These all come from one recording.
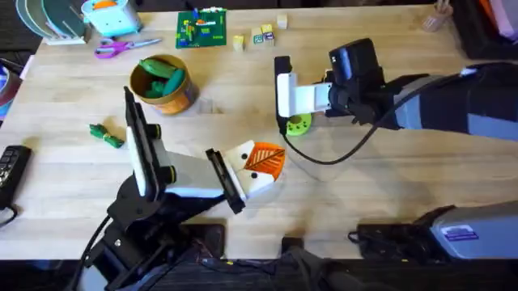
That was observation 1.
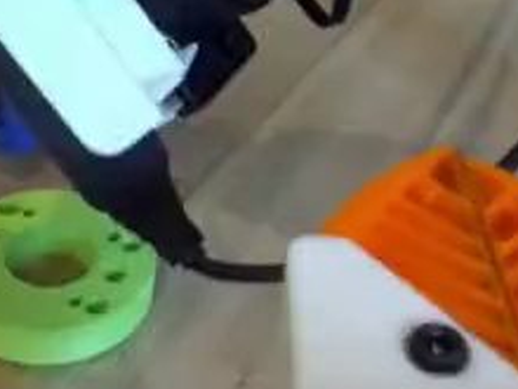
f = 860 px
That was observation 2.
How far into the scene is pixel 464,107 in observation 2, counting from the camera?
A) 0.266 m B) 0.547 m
B
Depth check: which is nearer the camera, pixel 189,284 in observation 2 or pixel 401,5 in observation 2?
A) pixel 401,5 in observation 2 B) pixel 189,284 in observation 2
B
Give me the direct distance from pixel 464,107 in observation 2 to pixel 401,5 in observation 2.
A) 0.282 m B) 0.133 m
B
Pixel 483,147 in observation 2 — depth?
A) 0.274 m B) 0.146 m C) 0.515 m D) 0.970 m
C
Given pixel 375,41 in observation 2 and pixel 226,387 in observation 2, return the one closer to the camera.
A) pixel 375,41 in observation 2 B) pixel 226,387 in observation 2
B
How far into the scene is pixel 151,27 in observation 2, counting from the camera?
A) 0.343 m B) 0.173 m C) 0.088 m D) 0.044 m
A
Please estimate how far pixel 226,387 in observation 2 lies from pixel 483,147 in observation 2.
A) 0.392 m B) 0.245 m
B
